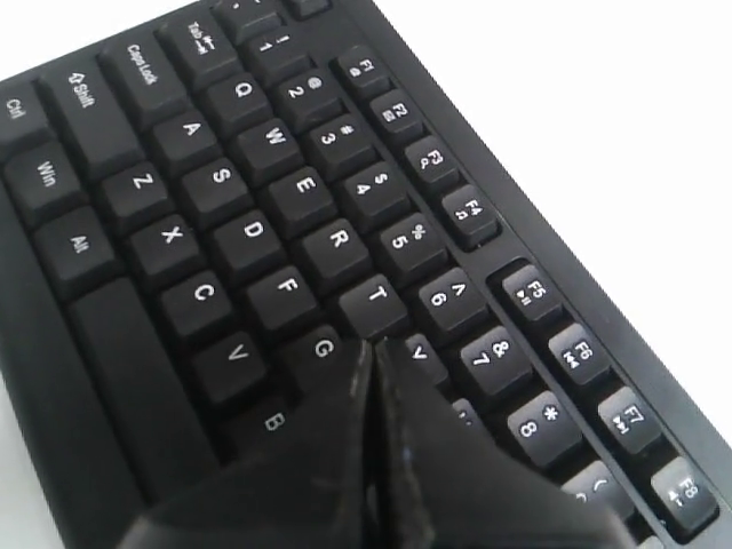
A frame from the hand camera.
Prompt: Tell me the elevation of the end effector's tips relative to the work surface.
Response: around 3.7 centimetres

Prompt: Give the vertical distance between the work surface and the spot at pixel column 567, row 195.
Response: around 0.0 centimetres

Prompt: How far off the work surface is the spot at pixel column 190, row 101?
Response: around 1.9 centimetres

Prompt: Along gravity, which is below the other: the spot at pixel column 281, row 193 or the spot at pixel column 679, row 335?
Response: the spot at pixel column 679, row 335

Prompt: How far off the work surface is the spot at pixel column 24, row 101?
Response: around 1.7 centimetres

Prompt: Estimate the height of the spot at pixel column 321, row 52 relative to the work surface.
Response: around 1.9 centimetres

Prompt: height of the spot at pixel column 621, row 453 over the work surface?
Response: around 2.2 centimetres

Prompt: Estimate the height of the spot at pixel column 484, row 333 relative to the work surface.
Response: around 2.1 centimetres

